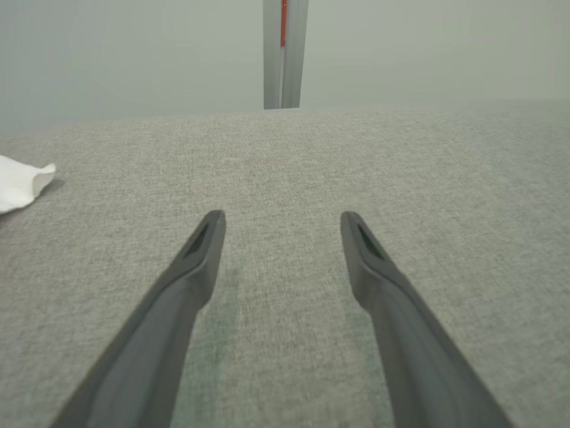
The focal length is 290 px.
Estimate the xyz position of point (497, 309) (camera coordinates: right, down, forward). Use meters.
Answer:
(0.082, 0.037, 0.112)

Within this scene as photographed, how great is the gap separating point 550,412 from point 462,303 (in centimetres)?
3.9

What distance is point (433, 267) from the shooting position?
0.411 feet

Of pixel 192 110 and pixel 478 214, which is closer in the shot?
pixel 478 214

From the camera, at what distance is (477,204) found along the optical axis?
0.525 feet

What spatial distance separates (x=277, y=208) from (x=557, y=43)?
92.0 cm

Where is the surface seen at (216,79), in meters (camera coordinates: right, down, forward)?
(-0.126, -0.248, 0.522)

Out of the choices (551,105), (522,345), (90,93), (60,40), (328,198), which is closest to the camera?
(522,345)

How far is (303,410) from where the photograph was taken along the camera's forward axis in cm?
8.5

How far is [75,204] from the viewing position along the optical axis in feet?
0.475

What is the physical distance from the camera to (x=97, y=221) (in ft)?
0.448

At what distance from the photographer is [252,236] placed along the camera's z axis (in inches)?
5.25

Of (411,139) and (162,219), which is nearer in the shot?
(162,219)

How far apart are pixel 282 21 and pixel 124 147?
0.437 meters

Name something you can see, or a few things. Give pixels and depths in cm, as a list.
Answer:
- grey upright post [281,54]: 53.8 cm

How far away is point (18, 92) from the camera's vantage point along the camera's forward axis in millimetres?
445

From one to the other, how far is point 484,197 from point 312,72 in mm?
483

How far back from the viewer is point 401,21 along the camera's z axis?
0.538 metres
